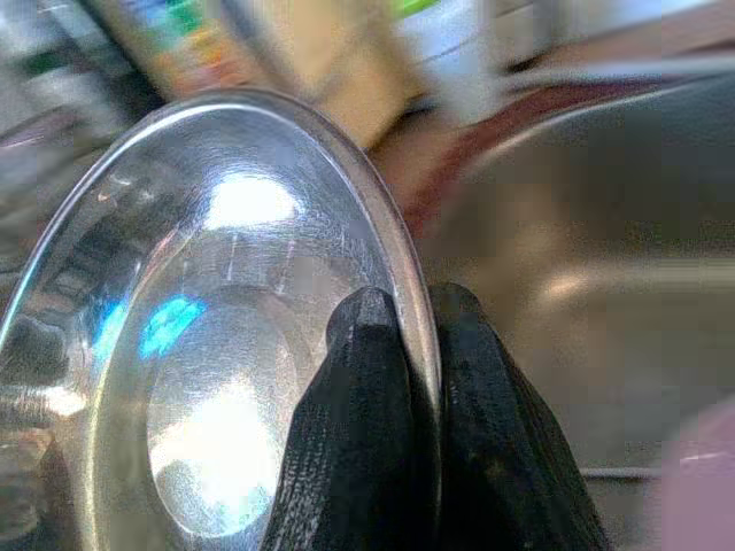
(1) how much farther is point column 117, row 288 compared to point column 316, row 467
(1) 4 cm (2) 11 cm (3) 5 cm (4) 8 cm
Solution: (2)
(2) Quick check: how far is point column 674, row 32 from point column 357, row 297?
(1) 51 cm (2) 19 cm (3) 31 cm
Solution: (3)
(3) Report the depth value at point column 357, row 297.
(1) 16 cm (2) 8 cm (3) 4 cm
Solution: (2)
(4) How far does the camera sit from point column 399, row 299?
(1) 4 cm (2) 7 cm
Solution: (2)
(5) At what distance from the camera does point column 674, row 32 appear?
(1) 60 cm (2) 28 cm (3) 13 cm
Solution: (2)
